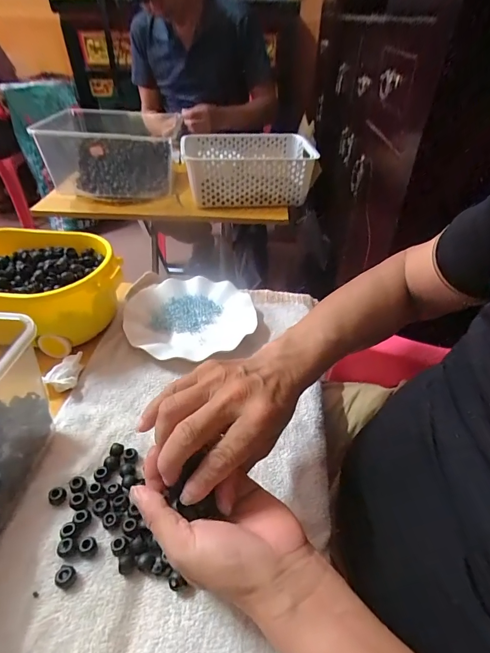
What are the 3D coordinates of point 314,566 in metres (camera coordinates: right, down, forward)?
(0.047, 0.164, 0.241)

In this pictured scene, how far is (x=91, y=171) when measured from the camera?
3.099 ft

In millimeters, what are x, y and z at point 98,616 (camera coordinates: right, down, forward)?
(-113, 225, 274)

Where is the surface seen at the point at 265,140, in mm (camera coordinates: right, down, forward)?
(55, -480, 998)

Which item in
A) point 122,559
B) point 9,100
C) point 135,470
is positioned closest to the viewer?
point 122,559

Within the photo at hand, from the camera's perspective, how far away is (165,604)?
0.279 m

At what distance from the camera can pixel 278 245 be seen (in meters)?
1.365

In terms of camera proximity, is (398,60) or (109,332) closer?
(109,332)

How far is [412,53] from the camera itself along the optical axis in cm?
65.7

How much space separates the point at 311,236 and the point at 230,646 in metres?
1.285

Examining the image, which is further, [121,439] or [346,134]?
[346,134]

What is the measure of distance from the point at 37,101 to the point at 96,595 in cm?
188.8

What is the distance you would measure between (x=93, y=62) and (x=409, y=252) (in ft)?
6.020

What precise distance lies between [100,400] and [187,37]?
63.43 inches

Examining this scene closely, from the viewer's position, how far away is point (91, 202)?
2.986 ft

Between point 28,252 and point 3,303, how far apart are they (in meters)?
0.143

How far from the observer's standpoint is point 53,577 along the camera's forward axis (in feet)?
0.962

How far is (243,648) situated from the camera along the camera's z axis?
0.257 m

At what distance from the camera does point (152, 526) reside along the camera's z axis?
0.826ft

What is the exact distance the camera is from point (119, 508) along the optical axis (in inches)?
12.96

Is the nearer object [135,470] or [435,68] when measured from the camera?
[135,470]

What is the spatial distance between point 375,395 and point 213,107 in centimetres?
109.3

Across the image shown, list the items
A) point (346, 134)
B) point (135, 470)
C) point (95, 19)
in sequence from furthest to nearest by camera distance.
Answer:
point (95, 19) > point (346, 134) > point (135, 470)
